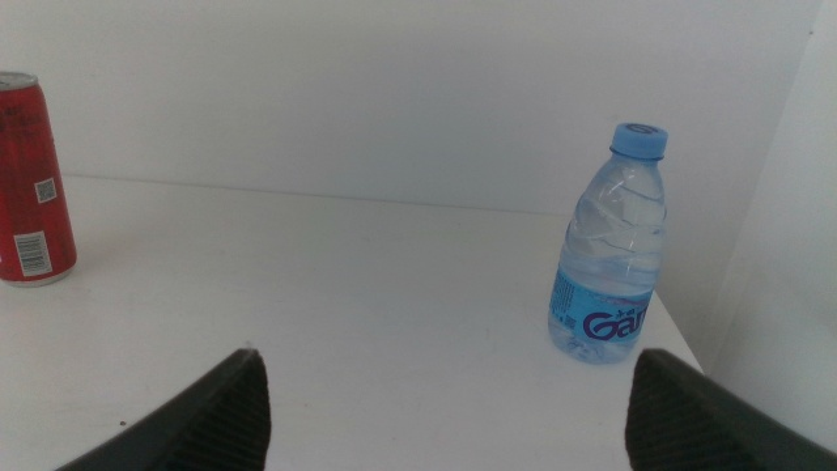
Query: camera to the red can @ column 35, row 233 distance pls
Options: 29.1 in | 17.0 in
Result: 17.0 in
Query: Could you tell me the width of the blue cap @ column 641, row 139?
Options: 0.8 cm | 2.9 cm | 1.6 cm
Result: 2.9 cm
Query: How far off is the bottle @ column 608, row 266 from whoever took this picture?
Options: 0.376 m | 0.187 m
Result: 0.376 m
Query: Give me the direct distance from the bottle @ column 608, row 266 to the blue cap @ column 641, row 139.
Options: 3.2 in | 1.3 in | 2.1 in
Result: 3.2 in
